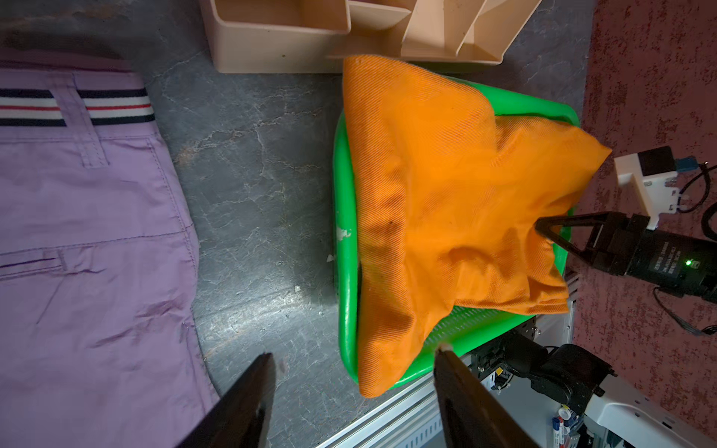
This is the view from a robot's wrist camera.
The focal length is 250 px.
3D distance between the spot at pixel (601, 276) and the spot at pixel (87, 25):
93.3 cm
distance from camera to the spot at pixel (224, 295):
24.9 cm
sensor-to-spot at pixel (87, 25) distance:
17.6 cm
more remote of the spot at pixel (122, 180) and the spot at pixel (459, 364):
the spot at pixel (122, 180)
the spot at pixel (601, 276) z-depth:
60.9 cm
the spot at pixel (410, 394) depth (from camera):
40.9 cm
